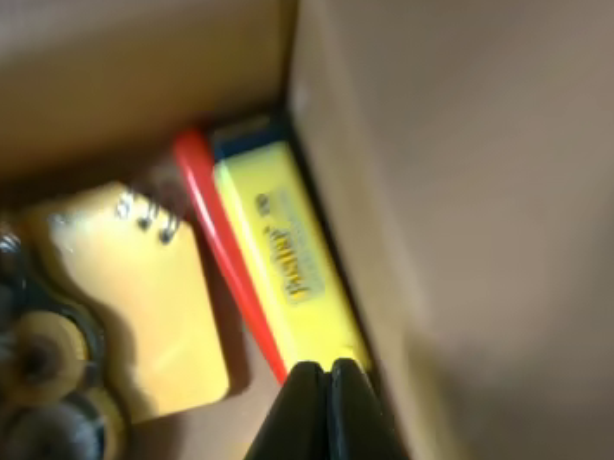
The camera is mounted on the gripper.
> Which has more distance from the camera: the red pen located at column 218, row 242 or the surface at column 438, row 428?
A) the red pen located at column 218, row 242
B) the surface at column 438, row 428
A) the red pen located at column 218, row 242
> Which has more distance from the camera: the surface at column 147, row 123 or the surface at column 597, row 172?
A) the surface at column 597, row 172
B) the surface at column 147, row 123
B) the surface at column 147, row 123
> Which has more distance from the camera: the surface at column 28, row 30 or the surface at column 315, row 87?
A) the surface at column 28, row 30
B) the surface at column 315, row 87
B) the surface at column 315, row 87
